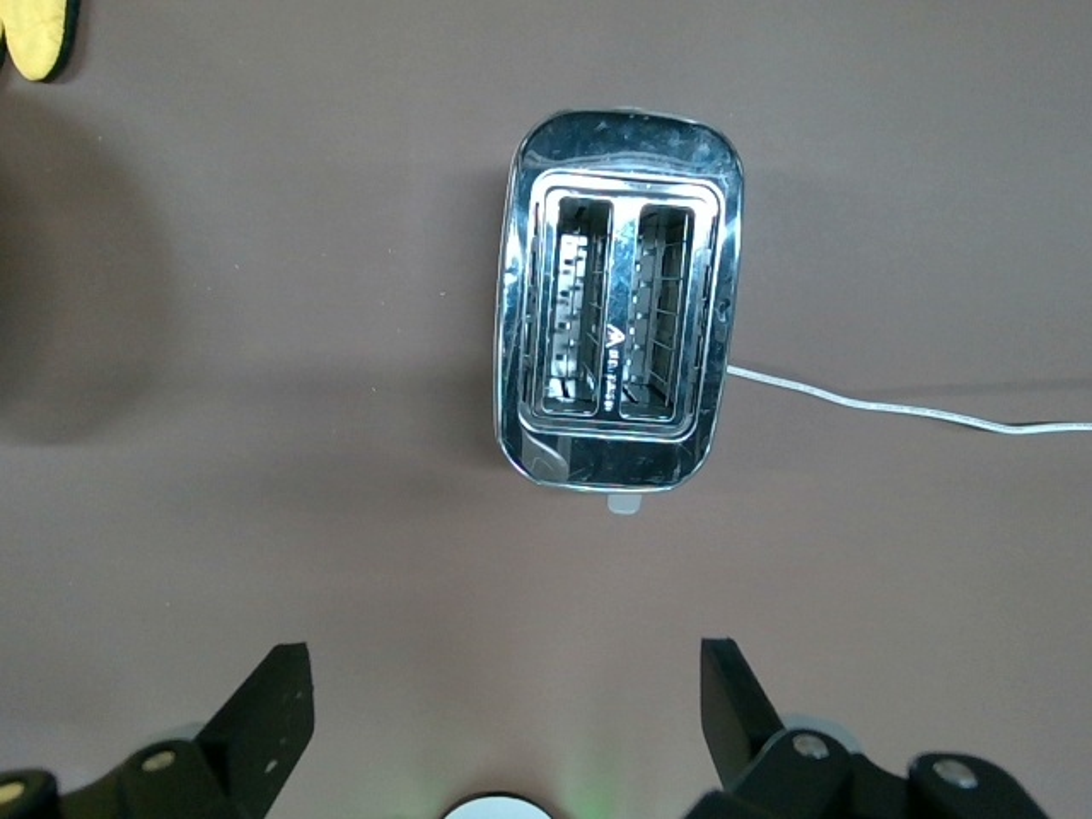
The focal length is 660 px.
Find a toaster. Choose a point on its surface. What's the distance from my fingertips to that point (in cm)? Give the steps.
Where the fingertips would meet: pixel (506, 652), depth ≈ 16.4 cm
Toaster: pixel (616, 323), depth ≈ 43.2 cm
Forward = object depth - fingertip depth = 43.2 - 16.4 = 26.8 cm
Right of the fingertips ≈ 5.4 cm
Down from the fingertips ≈ -11.8 cm
Straight-line distance = √(forward² + right² + down²) = √(26.8² + 5.4² + (-11.8)²) = 29.8 cm
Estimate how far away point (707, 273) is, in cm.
43.2
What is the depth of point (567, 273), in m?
0.56
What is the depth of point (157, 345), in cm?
60.3
